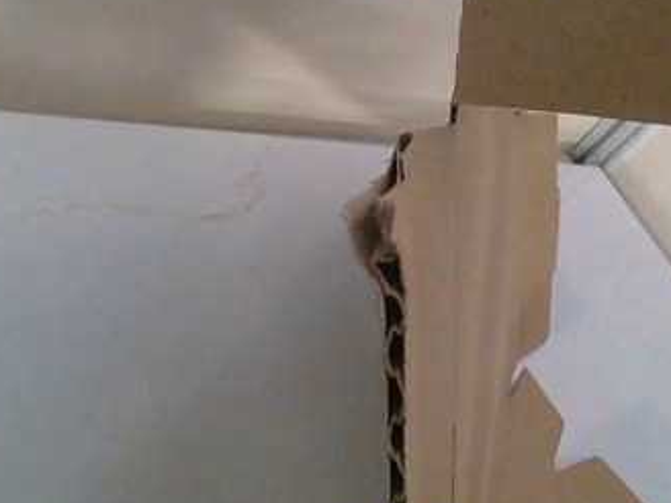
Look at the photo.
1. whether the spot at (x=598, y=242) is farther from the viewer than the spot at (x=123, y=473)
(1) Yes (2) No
(1)
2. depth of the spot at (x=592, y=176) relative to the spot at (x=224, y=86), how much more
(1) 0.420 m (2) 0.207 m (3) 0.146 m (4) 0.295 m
(4)
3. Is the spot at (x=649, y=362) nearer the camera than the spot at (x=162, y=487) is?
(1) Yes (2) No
(2)
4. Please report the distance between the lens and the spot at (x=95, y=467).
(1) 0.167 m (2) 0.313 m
(2)
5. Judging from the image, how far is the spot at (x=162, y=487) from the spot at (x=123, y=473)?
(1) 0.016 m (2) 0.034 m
(1)
